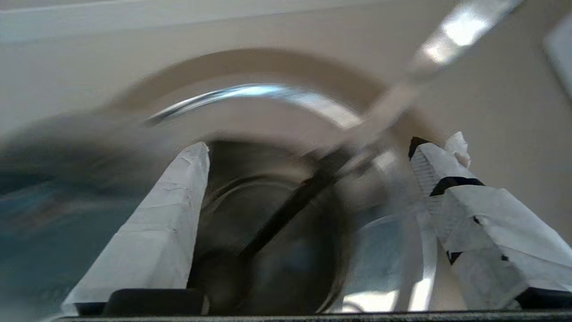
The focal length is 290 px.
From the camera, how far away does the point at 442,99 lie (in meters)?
0.24

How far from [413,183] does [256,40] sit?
0.18 m

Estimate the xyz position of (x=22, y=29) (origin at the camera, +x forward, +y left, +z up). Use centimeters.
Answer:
(23.5, 21.8, 10.9)

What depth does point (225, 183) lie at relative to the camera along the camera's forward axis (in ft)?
0.70

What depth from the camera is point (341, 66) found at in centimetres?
24.4

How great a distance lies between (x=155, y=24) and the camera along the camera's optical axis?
0.811 ft

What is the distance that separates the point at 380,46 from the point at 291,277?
0.21m

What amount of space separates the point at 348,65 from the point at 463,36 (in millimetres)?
119

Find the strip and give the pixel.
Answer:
(402, 94)

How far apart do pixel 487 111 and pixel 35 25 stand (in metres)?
0.39

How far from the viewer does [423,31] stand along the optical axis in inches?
10.42

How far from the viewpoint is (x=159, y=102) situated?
0.741ft

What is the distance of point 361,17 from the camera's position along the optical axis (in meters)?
0.26

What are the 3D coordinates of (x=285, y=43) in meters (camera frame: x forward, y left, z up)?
(0.251, 0.002, 0.104)

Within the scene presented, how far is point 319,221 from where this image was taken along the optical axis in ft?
0.69
